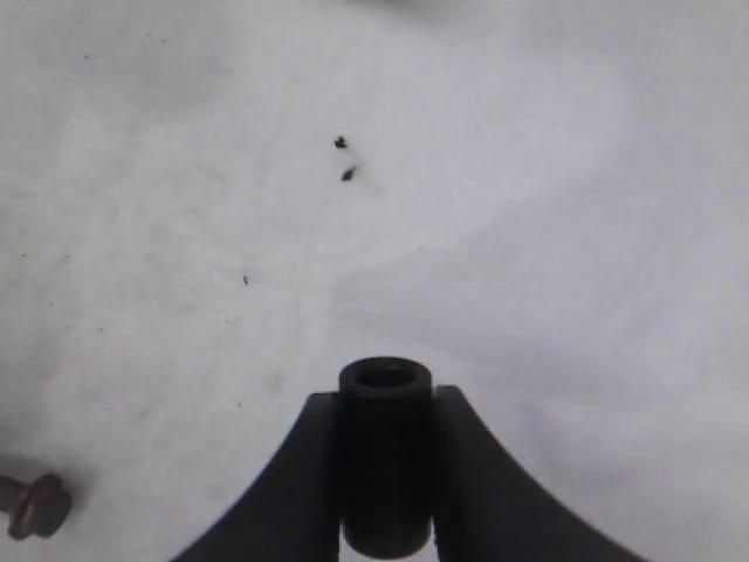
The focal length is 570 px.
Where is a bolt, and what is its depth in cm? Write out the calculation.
Position in the image: (38, 508)
Opposite edges: (35, 481), (37, 536)
Span in pixels = sqrt((37 - 35)^2 + (536 - 481)^2) = 55 px
Physical span ≈ 1.7 cm
Depth = focal length * physical span / span in pixels = 570 * 1.7 / 55 = 17.6 cm
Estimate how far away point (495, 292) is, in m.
0.19
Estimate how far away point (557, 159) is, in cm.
18.2
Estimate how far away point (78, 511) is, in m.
0.20
